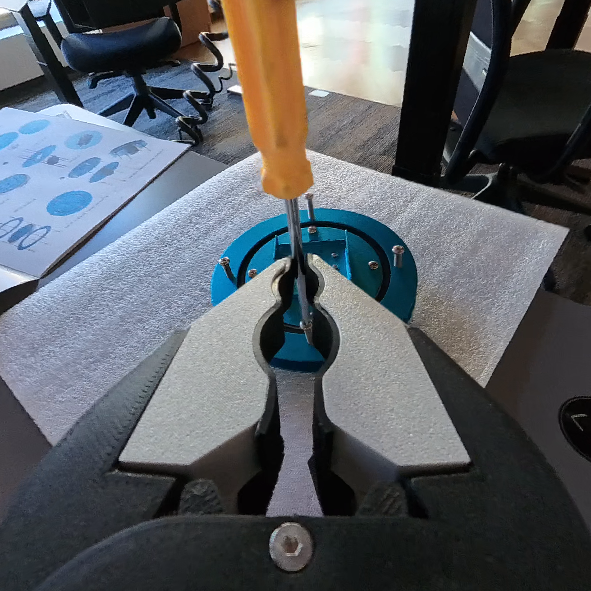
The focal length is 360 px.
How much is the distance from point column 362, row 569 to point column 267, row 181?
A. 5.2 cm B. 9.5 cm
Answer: B
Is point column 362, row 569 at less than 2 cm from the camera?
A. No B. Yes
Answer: A
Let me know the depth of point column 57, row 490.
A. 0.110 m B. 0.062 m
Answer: B
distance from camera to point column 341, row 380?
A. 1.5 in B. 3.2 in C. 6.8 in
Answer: B
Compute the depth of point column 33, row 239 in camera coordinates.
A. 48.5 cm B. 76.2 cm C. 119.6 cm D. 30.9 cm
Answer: D
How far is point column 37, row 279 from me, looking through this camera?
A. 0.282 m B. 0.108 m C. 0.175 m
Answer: A
